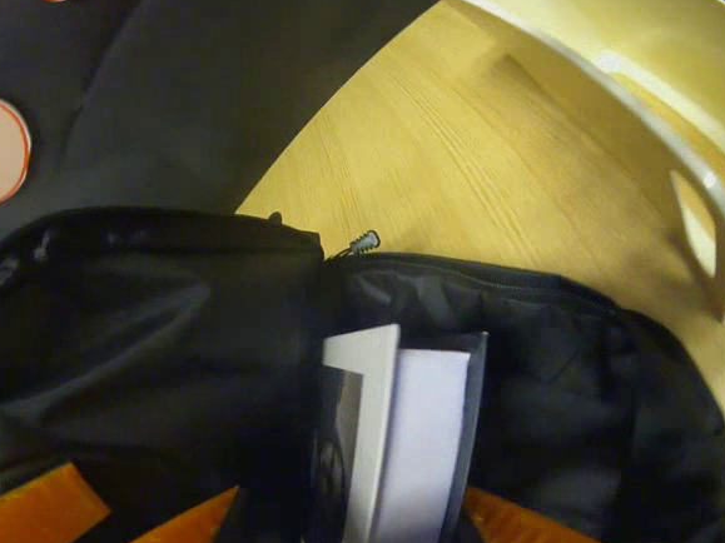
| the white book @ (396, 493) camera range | 89 mm |
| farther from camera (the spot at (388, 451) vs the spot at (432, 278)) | The spot at (432, 278) |
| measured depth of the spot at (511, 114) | 295 mm |
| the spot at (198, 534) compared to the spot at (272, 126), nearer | The spot at (198, 534) |
